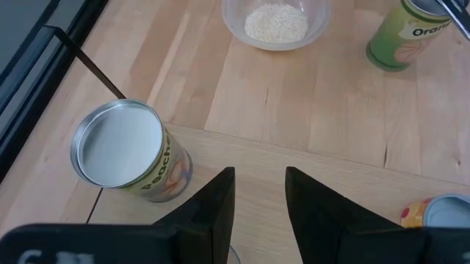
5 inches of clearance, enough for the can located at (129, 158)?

Yes

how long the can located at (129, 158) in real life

Around 4.3 inches

